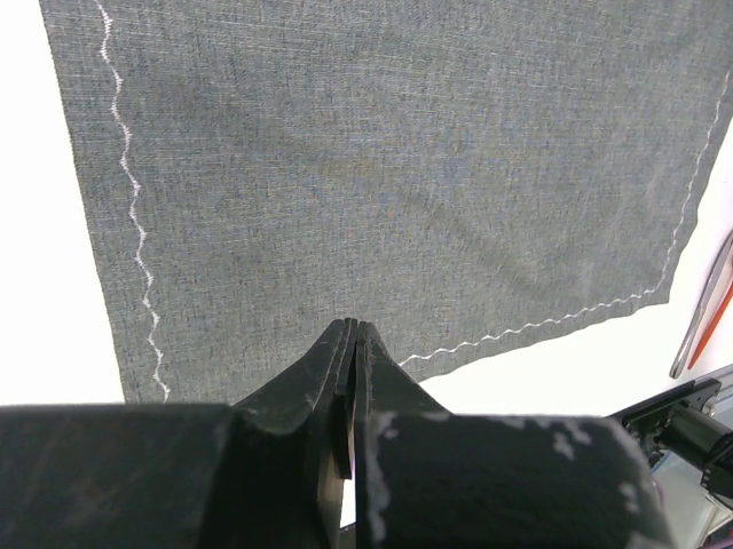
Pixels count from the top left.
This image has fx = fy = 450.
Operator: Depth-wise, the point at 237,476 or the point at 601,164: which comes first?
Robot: point at 237,476
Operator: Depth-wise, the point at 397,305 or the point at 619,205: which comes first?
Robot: point at 397,305
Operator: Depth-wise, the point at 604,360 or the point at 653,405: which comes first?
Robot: point at 604,360
